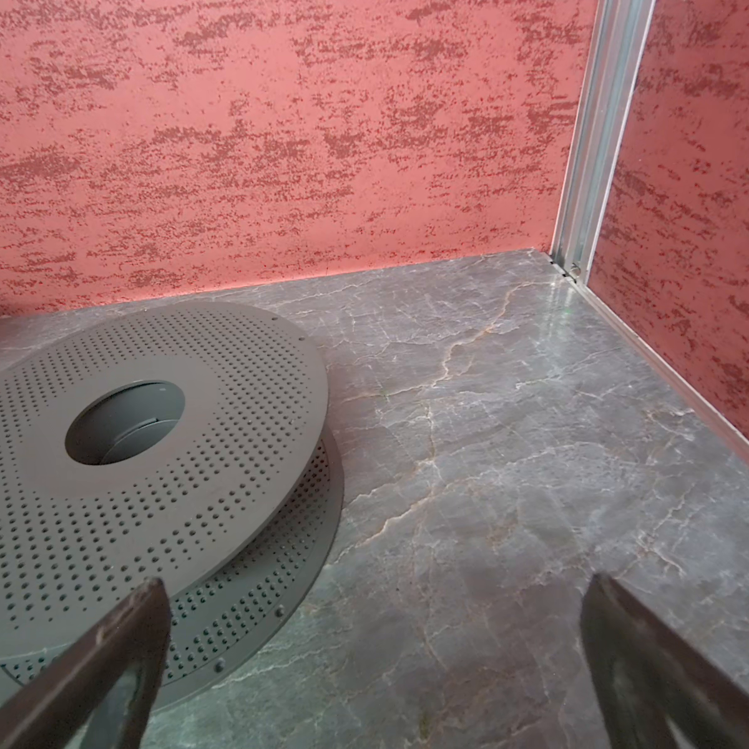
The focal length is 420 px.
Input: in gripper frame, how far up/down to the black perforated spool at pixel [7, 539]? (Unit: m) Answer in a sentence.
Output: The up/down offset of the black perforated spool at pixel [7, 539] from the tool axis, in gripper coordinates, is 0.039 metres down.
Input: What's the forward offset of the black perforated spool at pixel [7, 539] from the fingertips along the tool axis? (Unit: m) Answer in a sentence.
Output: In the gripper's forward direction, the gap from the tips to the black perforated spool at pixel [7, 539] measures 0.053 metres.
